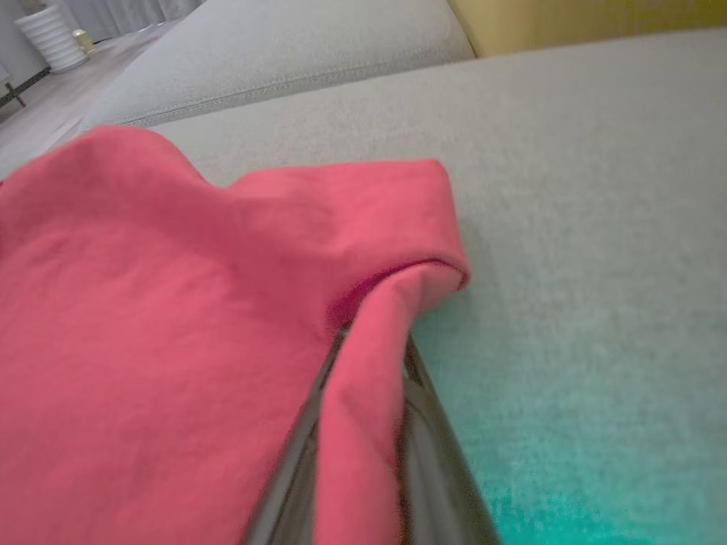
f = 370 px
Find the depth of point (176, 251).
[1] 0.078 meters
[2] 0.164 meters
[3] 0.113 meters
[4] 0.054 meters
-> 3
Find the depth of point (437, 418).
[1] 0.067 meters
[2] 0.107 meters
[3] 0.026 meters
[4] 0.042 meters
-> 1
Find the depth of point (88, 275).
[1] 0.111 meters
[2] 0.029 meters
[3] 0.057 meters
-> 1
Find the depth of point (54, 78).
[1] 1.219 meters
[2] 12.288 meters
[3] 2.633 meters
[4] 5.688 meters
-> 3
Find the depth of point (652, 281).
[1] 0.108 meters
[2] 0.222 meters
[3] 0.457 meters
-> 1
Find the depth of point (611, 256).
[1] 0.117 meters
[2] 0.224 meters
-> 1
